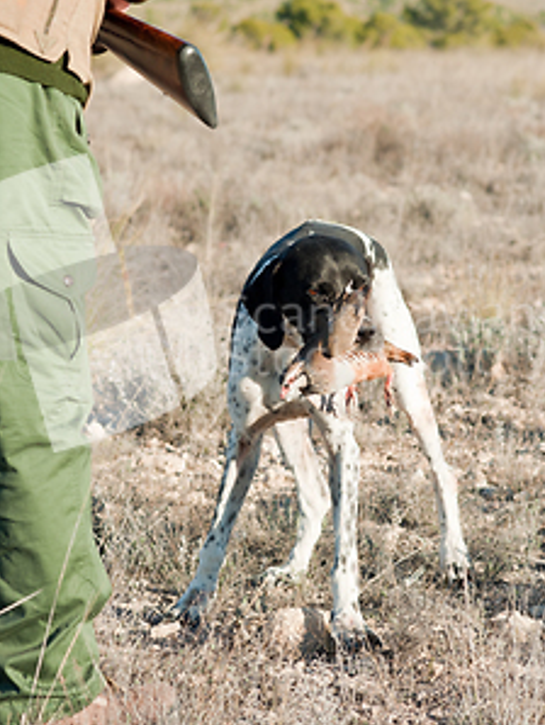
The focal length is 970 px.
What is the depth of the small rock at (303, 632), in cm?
272.7
